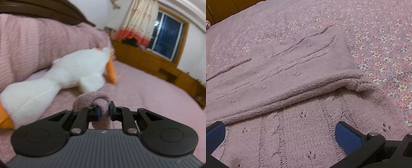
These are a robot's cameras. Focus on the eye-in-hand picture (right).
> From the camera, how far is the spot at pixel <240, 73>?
30.6 cm
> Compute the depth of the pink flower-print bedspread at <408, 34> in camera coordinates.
23.6 cm
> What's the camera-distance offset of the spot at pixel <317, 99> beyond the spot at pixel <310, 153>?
5.5 cm
